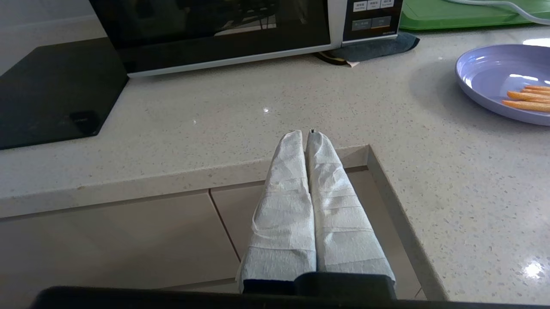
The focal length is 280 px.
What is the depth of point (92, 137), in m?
0.424
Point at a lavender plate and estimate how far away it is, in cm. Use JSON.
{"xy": [497, 68], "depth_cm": 44.5}
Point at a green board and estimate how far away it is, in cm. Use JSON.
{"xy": [428, 14], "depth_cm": 56.8}
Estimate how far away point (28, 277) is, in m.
0.485
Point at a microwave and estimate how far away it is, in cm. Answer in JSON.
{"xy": [172, 35], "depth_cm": 45.6}
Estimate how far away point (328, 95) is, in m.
0.441
